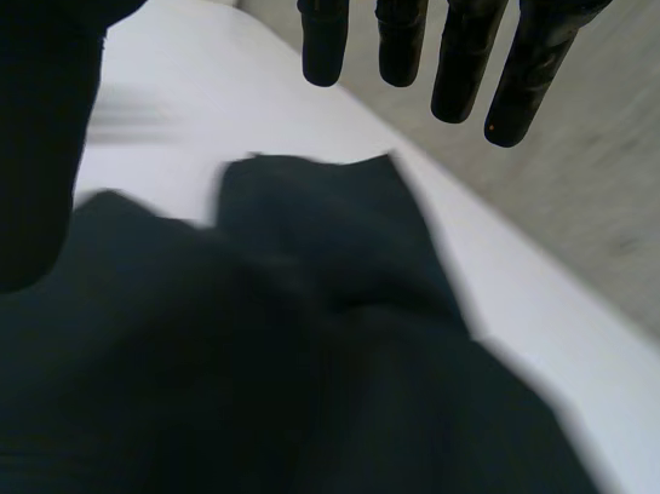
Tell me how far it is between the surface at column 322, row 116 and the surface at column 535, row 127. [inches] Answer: Around 11.2 in, point to point.
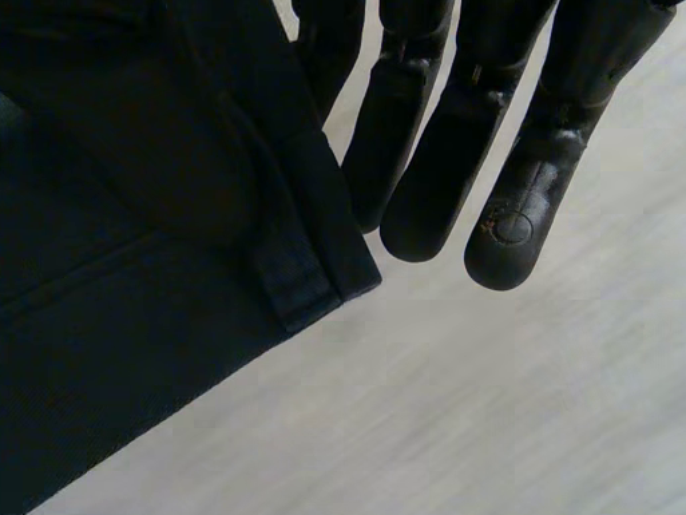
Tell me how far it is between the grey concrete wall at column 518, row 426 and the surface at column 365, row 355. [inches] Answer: Around 6.2 in, point to point.
